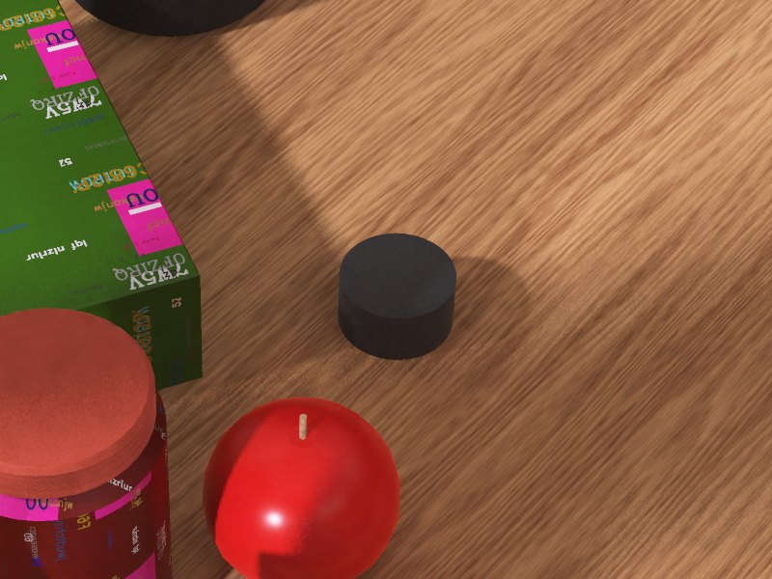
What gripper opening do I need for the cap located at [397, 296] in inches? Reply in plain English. 1.7 inches or so.
